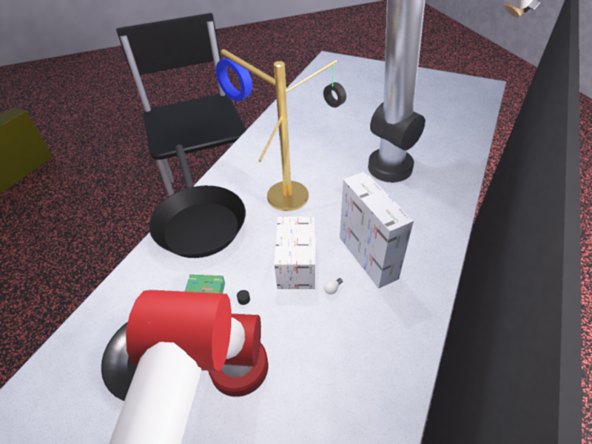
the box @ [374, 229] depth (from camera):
820 mm.
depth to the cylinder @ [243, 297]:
874 mm.
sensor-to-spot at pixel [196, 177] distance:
2365 mm.
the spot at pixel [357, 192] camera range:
841 mm.
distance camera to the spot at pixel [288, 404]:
737 mm.
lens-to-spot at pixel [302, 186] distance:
1127 mm.
